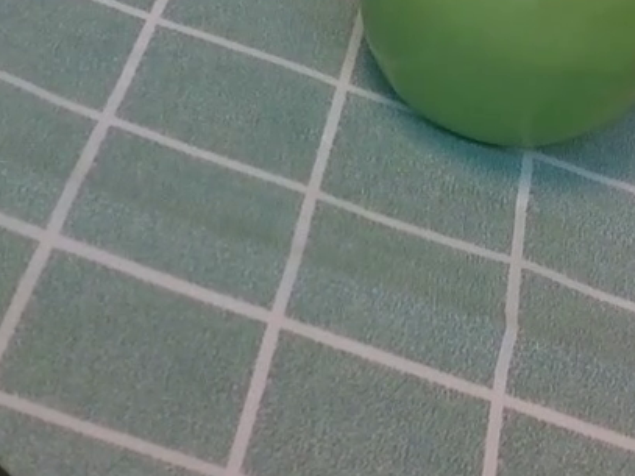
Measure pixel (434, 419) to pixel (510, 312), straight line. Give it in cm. 4 cm.
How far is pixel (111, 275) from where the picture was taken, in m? 0.27 m.
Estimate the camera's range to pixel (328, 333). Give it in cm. 28 cm.
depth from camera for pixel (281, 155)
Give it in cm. 31 cm.
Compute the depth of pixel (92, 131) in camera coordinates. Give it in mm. 298 mm.
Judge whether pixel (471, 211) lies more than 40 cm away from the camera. No.
